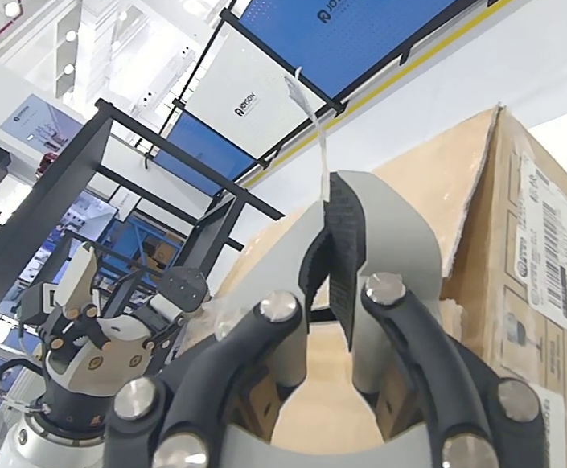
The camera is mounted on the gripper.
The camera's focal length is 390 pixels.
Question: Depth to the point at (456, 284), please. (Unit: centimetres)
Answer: ~16.3cm

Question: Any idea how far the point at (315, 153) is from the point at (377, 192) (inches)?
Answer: ~121.0in

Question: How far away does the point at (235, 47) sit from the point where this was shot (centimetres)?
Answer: ~300.6cm

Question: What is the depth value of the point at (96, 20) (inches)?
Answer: ~187.8in

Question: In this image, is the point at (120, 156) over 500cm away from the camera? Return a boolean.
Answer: False

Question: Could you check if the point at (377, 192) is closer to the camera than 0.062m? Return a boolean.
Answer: False

